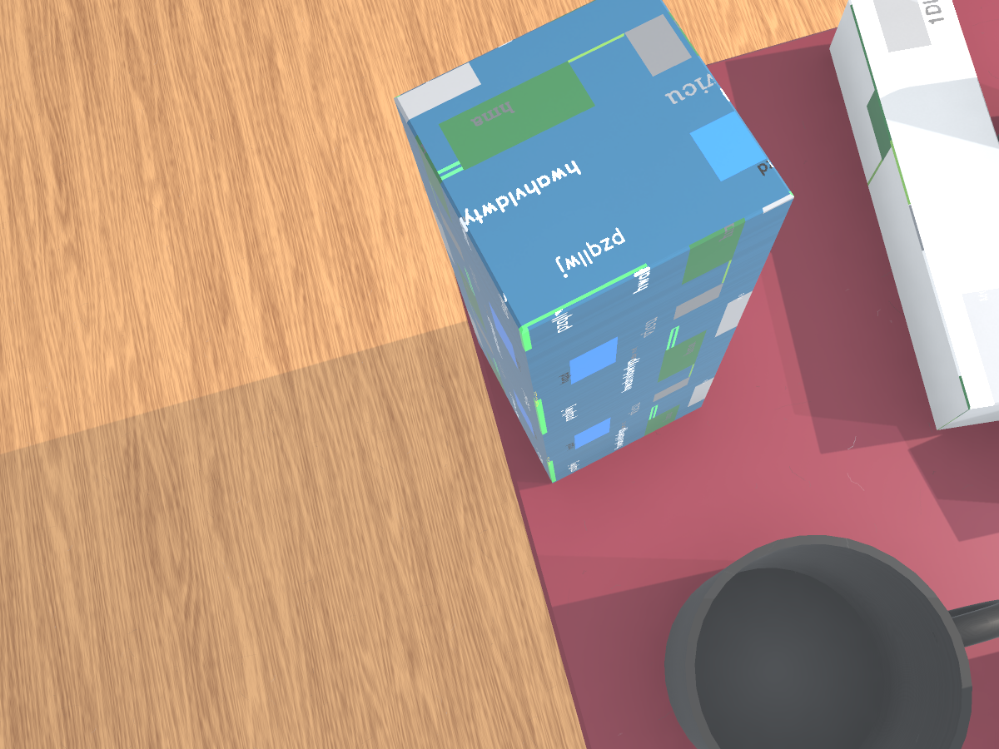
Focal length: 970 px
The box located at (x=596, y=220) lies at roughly 23 centimeters from the camera.
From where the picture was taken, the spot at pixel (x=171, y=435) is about 125 centimeters away.
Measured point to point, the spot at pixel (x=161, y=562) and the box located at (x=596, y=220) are 110 centimeters apart.
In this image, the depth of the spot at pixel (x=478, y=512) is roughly 119 centimeters.
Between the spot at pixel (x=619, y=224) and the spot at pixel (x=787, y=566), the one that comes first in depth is the spot at pixel (x=619, y=224).
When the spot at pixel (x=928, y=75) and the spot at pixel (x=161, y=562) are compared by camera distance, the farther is the spot at pixel (x=161, y=562).
